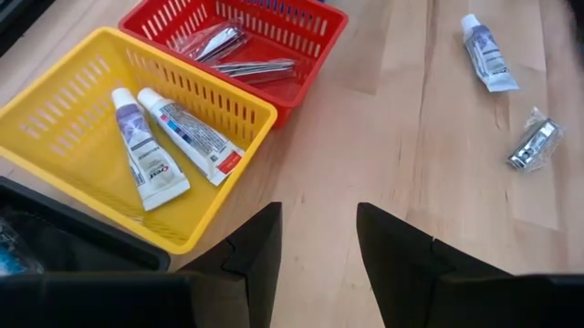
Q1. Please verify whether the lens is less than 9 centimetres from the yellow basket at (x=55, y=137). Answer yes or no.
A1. no

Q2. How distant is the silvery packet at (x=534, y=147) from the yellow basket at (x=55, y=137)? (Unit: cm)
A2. 40.7

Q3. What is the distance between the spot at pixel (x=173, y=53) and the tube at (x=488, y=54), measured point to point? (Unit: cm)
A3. 30.6

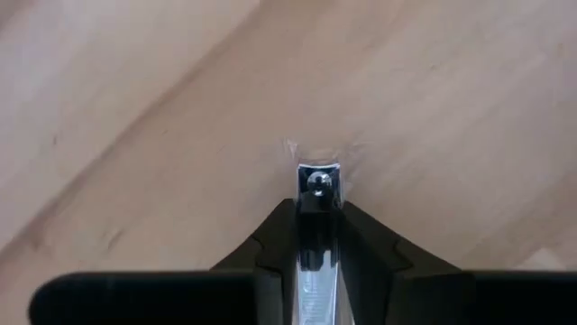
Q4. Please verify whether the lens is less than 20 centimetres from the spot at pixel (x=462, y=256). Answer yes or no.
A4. yes

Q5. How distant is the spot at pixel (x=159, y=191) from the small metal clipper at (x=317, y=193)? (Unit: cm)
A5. 6.4

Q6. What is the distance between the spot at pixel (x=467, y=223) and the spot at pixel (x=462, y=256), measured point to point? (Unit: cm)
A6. 1.3

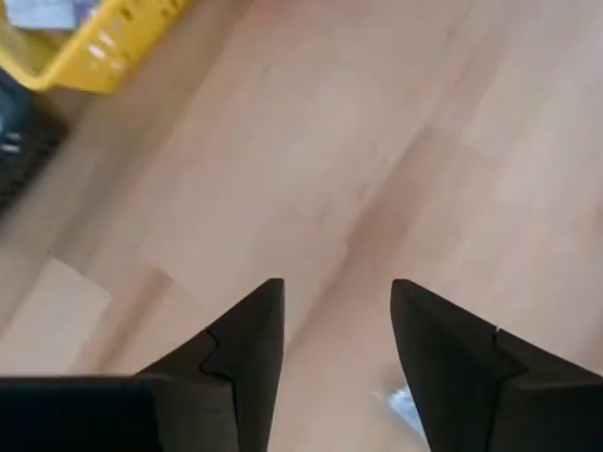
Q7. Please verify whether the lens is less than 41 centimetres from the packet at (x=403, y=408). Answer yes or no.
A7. yes

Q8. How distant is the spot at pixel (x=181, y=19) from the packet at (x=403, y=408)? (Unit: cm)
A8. 23.4

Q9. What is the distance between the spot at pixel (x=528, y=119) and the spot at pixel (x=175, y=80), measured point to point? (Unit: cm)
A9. 18.3

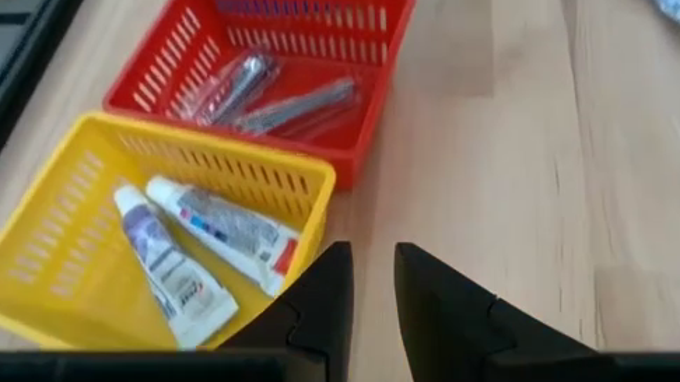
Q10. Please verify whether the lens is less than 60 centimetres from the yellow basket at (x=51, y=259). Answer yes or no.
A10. yes

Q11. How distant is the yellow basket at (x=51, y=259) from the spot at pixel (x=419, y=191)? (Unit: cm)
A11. 20.3

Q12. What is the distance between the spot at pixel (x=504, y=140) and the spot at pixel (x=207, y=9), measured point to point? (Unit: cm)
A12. 20.9

